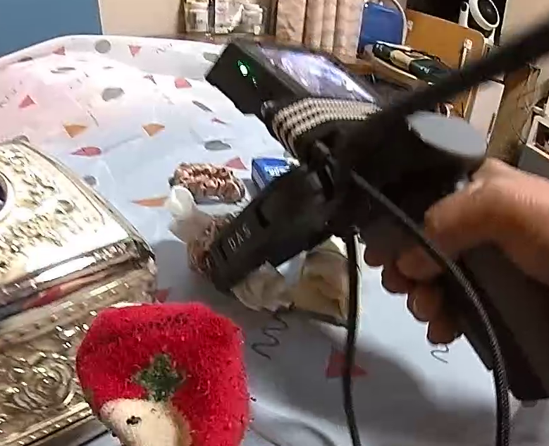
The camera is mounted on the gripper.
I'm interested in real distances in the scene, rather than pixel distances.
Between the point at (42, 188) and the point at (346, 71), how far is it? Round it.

approx 17 cm

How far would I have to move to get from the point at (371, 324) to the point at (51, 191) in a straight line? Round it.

22 cm or so.

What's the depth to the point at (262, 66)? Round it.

Its depth is about 19 cm.

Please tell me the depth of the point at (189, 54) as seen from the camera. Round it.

Looks like 85 cm.

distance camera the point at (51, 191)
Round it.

It's about 18 cm away.

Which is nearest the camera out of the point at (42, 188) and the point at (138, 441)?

The point at (138, 441) is closest.

